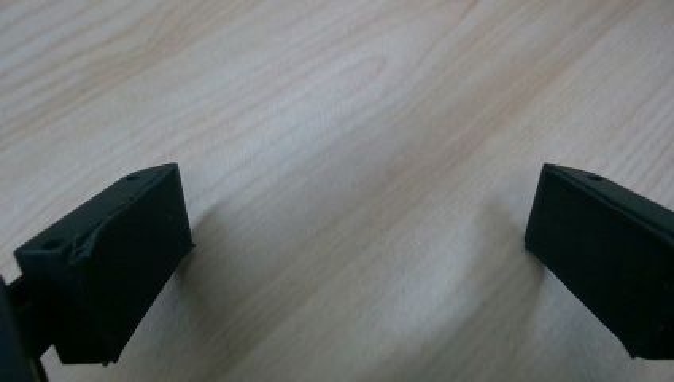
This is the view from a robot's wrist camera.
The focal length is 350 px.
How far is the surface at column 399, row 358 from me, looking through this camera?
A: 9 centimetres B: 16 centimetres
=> A
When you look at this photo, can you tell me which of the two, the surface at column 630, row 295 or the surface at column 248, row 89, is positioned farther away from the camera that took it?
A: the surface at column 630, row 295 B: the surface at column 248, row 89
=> B
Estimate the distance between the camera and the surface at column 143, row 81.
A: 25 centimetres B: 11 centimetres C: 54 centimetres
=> B
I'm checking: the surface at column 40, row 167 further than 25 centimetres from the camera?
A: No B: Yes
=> A
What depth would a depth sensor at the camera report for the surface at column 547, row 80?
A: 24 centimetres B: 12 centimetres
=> B
